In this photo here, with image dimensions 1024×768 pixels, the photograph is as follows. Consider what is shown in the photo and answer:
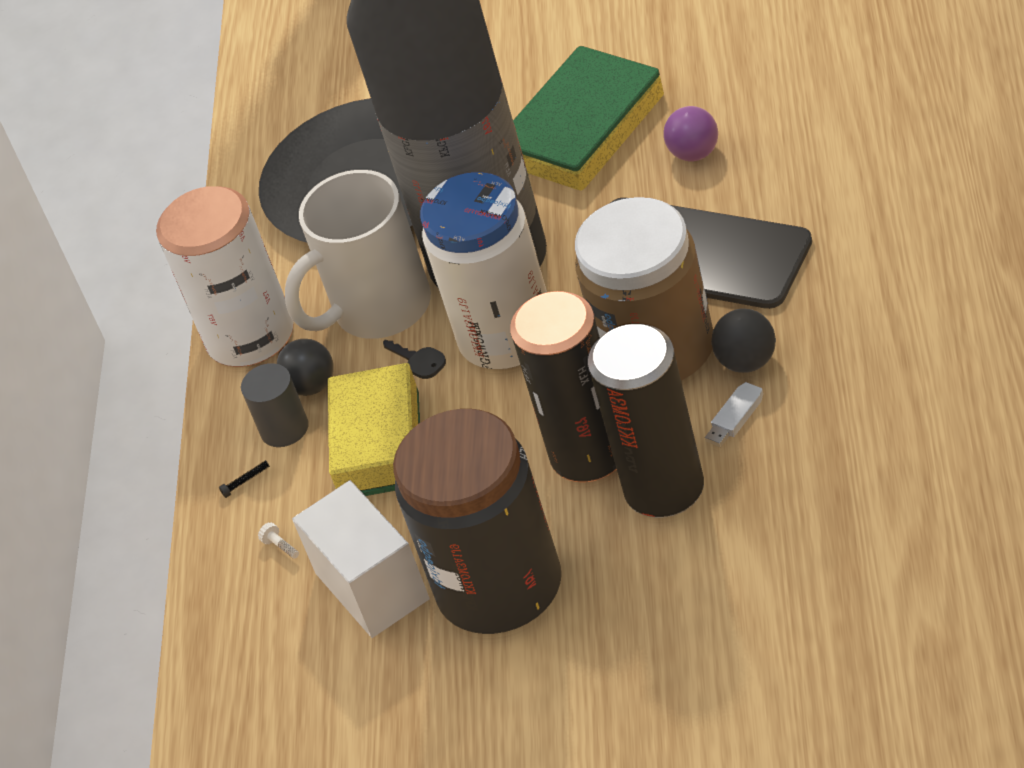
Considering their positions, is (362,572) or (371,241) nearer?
(362,572)

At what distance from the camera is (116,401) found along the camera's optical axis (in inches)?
105.86

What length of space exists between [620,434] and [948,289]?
11.13 inches

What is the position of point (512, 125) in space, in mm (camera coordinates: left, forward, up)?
(0, 1730, 176)

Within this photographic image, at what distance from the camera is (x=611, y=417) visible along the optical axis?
156.4cm

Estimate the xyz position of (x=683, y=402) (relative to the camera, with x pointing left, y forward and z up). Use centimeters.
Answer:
(-10.6, 157.4, -1.1)

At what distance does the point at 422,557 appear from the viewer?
1.561 metres

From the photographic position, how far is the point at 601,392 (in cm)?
155.1

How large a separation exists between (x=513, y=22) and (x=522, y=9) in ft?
0.052

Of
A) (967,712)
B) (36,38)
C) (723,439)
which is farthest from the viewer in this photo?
(36,38)

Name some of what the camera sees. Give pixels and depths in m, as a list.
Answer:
- jar (481, 263): 1.664 m
- can (225, 275): 1.730 m

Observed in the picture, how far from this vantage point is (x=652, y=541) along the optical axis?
162.0cm

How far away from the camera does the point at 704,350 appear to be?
5.573ft

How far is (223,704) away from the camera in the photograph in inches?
63.14

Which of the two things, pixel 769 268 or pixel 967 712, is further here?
pixel 769 268

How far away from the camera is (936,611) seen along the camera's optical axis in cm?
153.9

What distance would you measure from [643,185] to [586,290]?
20.8 centimetres

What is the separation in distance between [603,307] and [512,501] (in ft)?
0.625
